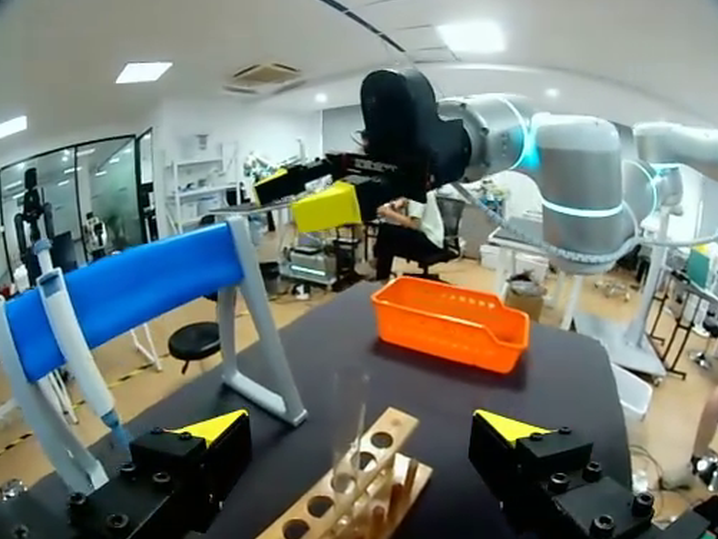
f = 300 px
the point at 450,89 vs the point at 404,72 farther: the point at 450,89
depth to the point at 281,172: 0.26 metres
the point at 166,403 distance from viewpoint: 0.38 metres
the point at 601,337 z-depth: 1.74 metres
